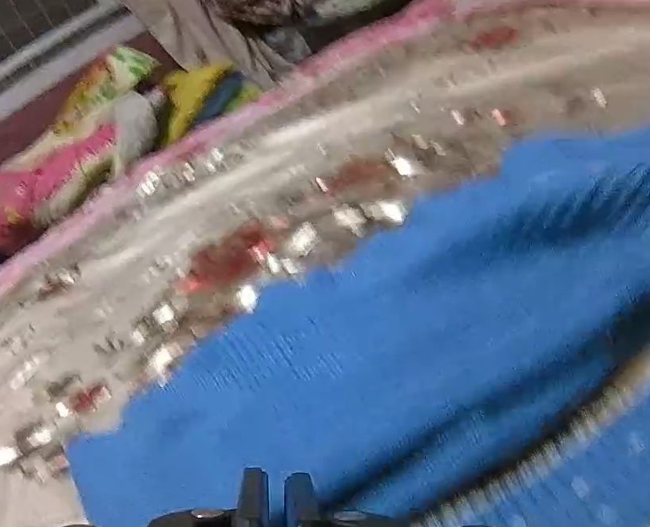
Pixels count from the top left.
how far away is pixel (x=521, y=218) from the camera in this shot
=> 23.7 centimeters.
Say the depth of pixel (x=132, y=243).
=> 63.6 centimeters.
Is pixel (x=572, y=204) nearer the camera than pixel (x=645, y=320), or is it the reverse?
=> Pixel (x=645, y=320).
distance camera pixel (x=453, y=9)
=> 109.9 centimeters.
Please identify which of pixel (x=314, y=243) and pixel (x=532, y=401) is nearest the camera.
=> Pixel (x=532, y=401).
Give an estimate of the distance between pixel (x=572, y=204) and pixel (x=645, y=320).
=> 5.6 centimeters.
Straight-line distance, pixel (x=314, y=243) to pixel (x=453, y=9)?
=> 88.5 centimeters.
